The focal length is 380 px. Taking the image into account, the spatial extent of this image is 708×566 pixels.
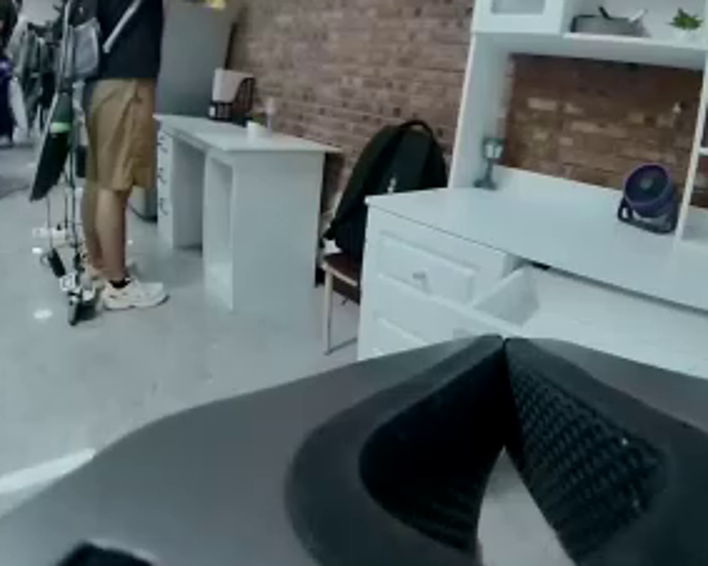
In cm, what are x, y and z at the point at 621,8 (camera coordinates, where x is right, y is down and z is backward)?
(80.3, -83.8, -76.3)

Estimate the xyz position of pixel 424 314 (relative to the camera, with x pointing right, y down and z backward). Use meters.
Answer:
(0.157, 0.076, -0.904)

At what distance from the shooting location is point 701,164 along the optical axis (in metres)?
0.792

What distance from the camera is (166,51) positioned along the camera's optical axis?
2264 mm

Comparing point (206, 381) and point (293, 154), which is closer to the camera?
point (206, 381)

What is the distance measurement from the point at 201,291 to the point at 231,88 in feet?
4.302

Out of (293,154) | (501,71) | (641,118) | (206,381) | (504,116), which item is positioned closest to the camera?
(641,118)

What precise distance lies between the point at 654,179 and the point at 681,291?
0.497m

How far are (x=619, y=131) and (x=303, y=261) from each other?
155.5 centimetres

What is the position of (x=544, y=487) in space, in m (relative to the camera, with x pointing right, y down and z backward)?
(0.044, 0.056, -0.091)

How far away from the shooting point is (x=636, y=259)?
619 millimetres

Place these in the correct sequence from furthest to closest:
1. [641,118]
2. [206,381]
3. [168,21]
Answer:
1. [168,21]
2. [206,381]
3. [641,118]

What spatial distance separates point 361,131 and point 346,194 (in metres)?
0.590

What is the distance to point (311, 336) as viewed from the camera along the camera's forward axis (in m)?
1.741

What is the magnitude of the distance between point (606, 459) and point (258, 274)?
185.4 centimetres

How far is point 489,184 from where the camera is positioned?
1212mm

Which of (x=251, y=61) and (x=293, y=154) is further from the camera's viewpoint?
(x=251, y=61)

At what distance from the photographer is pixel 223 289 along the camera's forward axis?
1.888 m

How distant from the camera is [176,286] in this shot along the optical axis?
197.9 centimetres

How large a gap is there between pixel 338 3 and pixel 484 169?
1338mm

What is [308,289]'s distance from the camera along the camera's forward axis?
2082 mm

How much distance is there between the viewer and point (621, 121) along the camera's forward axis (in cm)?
93.5

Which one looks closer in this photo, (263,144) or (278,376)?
(278,376)
